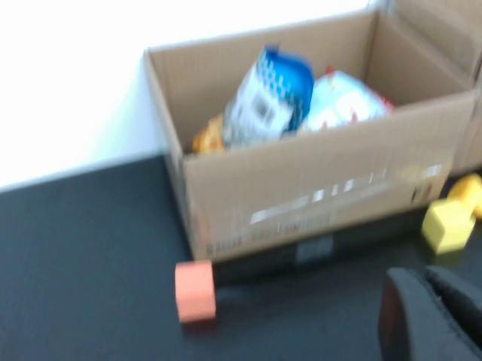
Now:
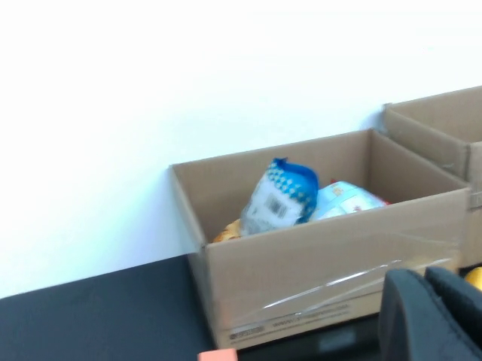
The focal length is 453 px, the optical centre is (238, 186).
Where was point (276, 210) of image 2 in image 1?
[263, 114]
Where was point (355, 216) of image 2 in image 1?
[349, 130]
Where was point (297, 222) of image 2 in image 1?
[286, 129]
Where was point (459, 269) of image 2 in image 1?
[449, 179]
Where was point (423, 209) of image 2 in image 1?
[424, 120]
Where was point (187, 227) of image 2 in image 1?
[165, 132]
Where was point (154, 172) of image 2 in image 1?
[127, 63]
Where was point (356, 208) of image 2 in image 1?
[351, 112]
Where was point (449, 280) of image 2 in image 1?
on the gripper
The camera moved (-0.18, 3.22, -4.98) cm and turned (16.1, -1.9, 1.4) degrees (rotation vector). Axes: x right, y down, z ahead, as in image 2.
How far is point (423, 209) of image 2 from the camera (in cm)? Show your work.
In image 1: (424, 120)
Lens distortion: small
Without the rotation = (424, 120) rotated by (-16.1, 1.9, -1.4) degrees = (441, 243)
Shift in y = 243 - 209 = 34 px
Pixels from centre = 243 - 186 = 57 px
Depth = (focal length * move down - pixels from centre * move ahead) / shift = (453 * 3.22 - 57 * (-4.98)) / 34 = (1458.66 - (-283.86)) / 34 = 1742.52 / 34 = 51.3 cm
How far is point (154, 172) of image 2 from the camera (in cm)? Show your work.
In image 1: (127, 63)
Lens distortion: small
Without the rotation = (127, 63) rotated by (-16.1, 1.9, -1.4) degrees = (145, 196)
Shift in y = 196 - 172 = 24 px
Pixels from centre = 196 - 186 = 10 px
Depth = (focal length * move down - pixels from centre * move ahead) / shift = (453 * 3.22 - 10 * (-4.98)) / 24 = (1458.66 - (-49.8)) / 24 = 1508.46 / 24 = 62.9 cm
